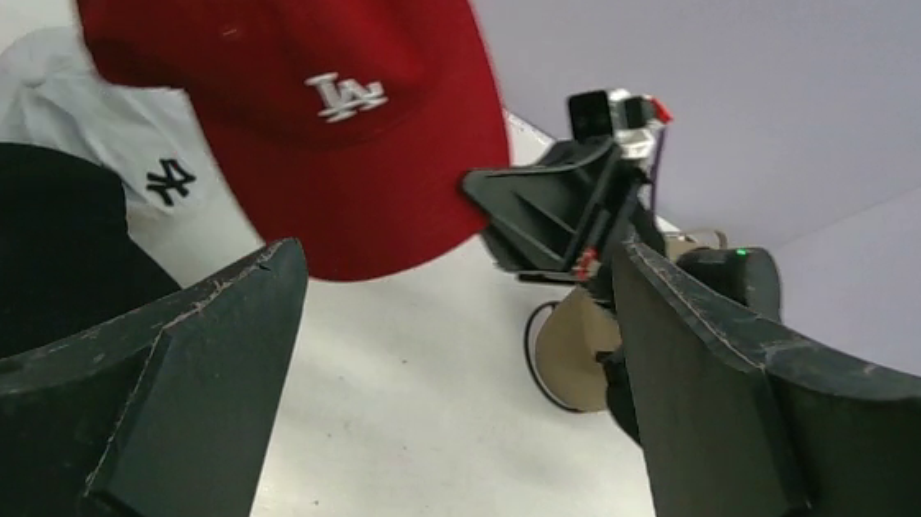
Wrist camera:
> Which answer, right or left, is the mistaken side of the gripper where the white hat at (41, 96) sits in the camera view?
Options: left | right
right
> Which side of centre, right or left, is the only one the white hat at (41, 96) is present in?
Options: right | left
left
